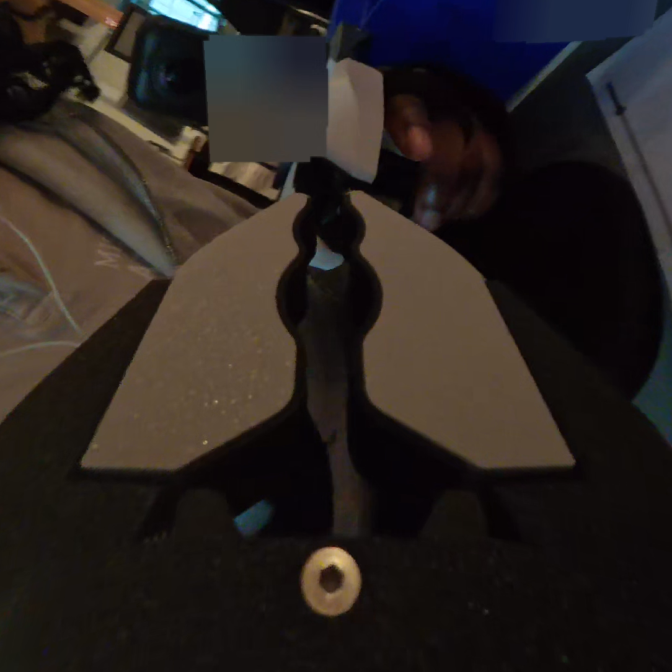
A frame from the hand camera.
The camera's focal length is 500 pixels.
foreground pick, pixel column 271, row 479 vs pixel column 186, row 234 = Pixel column 271, row 479
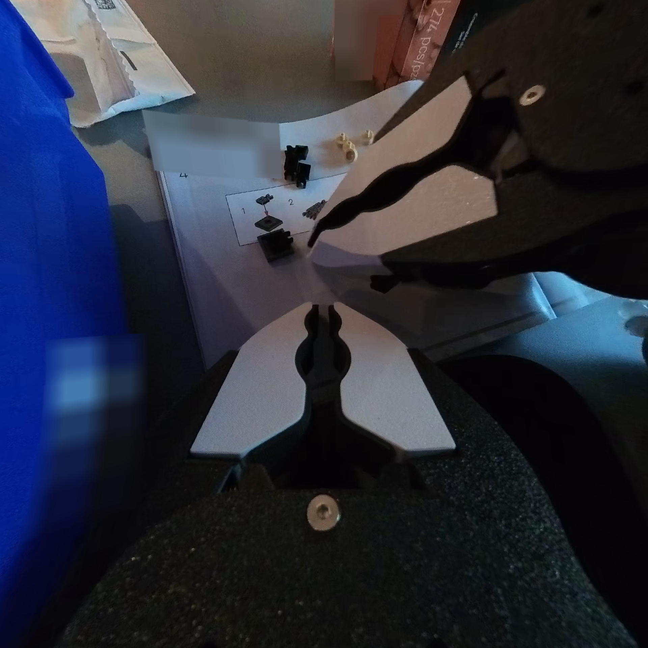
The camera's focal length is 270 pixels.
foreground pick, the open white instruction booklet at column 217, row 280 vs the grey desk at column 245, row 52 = The open white instruction booklet
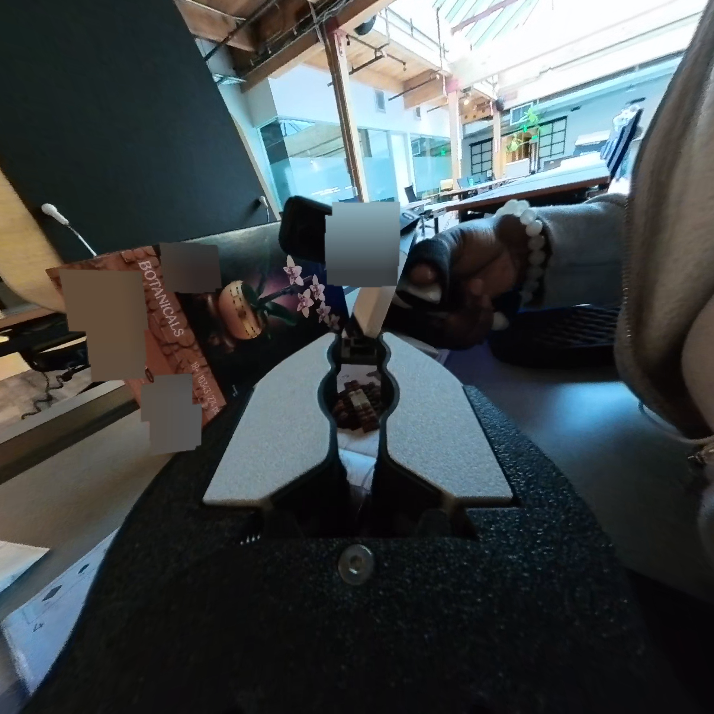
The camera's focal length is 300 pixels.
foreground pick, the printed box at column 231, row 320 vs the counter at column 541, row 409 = The counter
